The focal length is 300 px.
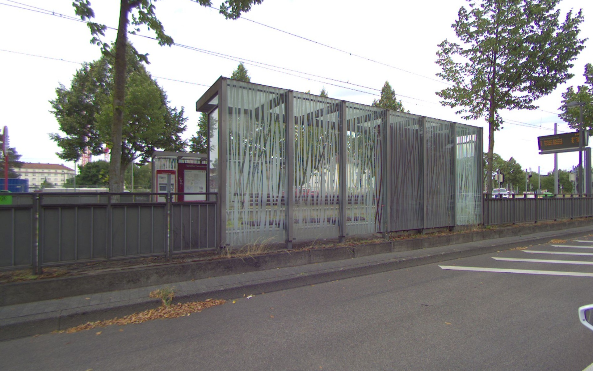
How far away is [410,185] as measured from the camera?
23.4ft

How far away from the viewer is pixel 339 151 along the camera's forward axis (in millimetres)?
5898

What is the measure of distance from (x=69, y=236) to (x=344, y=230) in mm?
4472

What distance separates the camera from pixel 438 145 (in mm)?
7643

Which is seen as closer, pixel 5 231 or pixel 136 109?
pixel 5 231

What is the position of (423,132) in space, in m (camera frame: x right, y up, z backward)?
(3.05, 1.29, -7.44)

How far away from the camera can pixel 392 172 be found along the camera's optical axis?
22.5ft

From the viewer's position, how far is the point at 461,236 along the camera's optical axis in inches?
303

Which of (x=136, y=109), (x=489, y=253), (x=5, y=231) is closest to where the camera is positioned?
(x=5, y=231)

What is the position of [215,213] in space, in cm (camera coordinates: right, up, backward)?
(-129, -38, -470)

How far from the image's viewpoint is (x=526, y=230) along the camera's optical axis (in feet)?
30.9

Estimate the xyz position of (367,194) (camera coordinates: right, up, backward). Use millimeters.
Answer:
(1485, -127, -6541)

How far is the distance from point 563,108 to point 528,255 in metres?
12.0

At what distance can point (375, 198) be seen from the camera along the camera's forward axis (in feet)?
22.2

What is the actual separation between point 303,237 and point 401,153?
2.96 m

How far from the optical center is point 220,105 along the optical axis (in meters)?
4.73

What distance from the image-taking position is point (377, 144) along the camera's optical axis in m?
6.70

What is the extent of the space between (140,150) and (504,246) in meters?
28.1

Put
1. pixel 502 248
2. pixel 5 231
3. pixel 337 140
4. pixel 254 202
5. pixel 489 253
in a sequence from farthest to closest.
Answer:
pixel 502 248 > pixel 489 253 > pixel 337 140 > pixel 254 202 > pixel 5 231

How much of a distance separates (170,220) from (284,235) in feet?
6.15

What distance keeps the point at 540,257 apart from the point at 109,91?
8.64 m

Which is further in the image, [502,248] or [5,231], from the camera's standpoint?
[502,248]

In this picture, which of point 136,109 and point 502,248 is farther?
point 136,109
